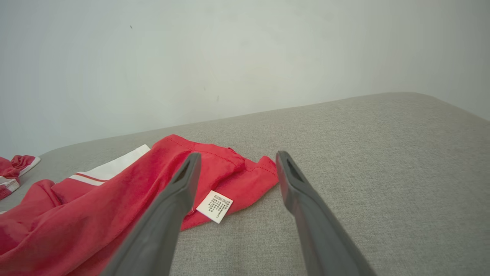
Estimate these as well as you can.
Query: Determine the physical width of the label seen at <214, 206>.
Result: Close to 29 millimeters.
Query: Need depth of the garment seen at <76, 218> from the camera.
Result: Around 172 millimeters.
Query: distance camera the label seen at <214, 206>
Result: It's about 196 millimeters away.
